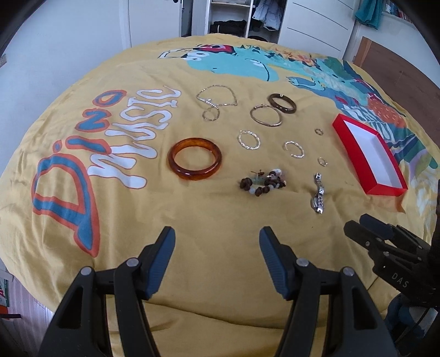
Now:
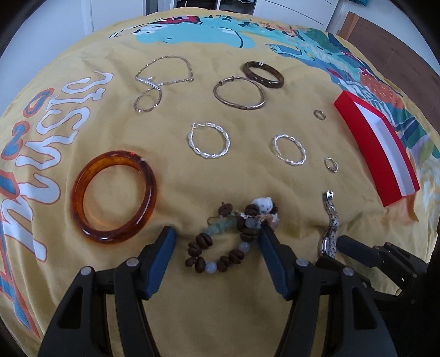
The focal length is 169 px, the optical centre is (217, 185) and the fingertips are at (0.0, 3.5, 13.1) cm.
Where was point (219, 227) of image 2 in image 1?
[255, 179]
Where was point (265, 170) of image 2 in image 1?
[278, 157]
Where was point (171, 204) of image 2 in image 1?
[229, 166]
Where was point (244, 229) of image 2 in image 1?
[267, 180]
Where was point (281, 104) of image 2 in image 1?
[292, 124]
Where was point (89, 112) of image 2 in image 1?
[171, 114]
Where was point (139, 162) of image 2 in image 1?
[212, 145]
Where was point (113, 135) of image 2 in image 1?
[194, 130]
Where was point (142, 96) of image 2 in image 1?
[206, 111]
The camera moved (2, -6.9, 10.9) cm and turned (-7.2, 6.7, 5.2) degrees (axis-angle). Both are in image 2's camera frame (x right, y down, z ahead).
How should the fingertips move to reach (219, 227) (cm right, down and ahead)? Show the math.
Same point in image 1: (255, 179)
Lens distortion: small
With the camera's turn undone = (255, 179) rotated by (7.2, -6.7, -5.2) degrees = (233, 155)
Disparity in y = 155 - 227 = -72 px
Pixels from centre = 155 - 185 = -30 px
Depth = (focal length * move down - pixels from centre * move ahead) / disparity = (169 * (-6.9) - (-30) * 10.9) / (-72) = (-1166.1 - (-327)) / (-72) = -839.1 / (-72) = 11.7 cm
Right of the camera = (x - centre x) * depth / focal length = (219 - 217) * 11.7 / 169 = 0.1 cm
Down from the camera = (y - centre y) * depth / focal length = (227 - 185) * 11.7 / 169 = 2.9 cm
From the fingertips = (right, down, depth) - fingertips = (0.1, 2.9, 11.7) - (0.0, 3.5, 13.1) = (0.1, -0.6, -1.4) cm
Between the fingers? yes
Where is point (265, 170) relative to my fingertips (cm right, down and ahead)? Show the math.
Same point in image 1: (278, 157)
Lens distortion: small
With the camera's turn undone = (278, 157) rotated by (7.2, -6.7, -5.2) degrees = (254, 131)
Disparity in y = 131 - 170 = -39 px
Pixels from centre = 131 - 185 = -54 px
Depth = (focal length * move down - pixels from centre * move ahead) / disparity = (169 * (-6.9) - (-54) * 10.9) / (-39) = (-1166.1 - (-588.6)) / (-39) = -577.5 / (-39) = 14.8 cm
Right of the camera = (x - centre x) * depth / focal length = (265 - 217) * 14.8 / 169 = 4.2 cm
Down from the camera = (y - centre y) * depth / focal length = (170 - 185) * 14.8 / 169 = -1.3 cm
From the fingertips = (right, down, depth) - fingertips = (4.2, -1.3, 14.8) - (0.0, 3.5, 13.1) = (4.2, -4.8, 1.7) cm
Between the fingers? no
